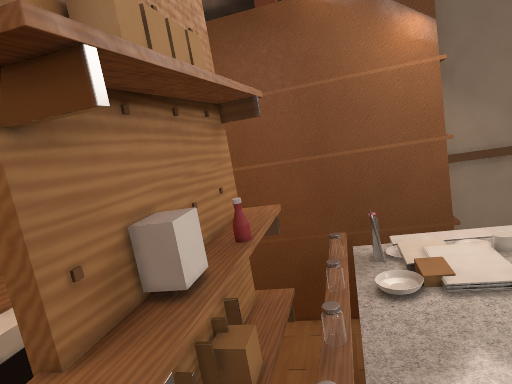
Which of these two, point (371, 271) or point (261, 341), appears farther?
point (371, 271)

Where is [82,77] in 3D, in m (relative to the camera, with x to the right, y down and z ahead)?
(-0.254, -0.167, 0.508)

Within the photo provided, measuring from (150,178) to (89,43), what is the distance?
48.8 centimetres

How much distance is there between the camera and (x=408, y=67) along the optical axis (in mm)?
2671

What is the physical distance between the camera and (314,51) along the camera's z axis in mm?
2805

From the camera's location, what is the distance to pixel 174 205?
1073 millimetres

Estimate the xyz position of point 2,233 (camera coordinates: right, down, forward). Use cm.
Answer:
(-42.5, 7.0, 58.2)

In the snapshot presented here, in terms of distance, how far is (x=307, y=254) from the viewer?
3.152 meters

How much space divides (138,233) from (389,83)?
250.1cm

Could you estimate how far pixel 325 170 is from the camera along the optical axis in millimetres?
2969

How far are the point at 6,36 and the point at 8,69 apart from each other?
129 mm

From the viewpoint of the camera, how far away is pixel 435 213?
2.831 meters

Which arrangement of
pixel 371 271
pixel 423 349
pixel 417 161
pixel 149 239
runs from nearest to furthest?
1. pixel 149 239
2. pixel 423 349
3. pixel 371 271
4. pixel 417 161

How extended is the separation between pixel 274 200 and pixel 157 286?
7.625 feet

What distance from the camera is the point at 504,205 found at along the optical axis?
10.163 feet

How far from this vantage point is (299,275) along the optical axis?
3.210 metres

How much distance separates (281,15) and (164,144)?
7.289 feet

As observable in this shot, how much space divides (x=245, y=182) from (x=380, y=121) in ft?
4.101

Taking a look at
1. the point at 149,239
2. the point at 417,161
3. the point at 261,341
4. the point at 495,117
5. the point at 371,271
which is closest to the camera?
the point at 149,239

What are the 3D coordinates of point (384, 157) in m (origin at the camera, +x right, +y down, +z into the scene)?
(1.049, -0.282, 2.838)

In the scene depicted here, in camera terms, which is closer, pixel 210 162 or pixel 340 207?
pixel 210 162

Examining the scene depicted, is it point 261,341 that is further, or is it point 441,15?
point 441,15

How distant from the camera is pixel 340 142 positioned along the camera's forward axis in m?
2.895
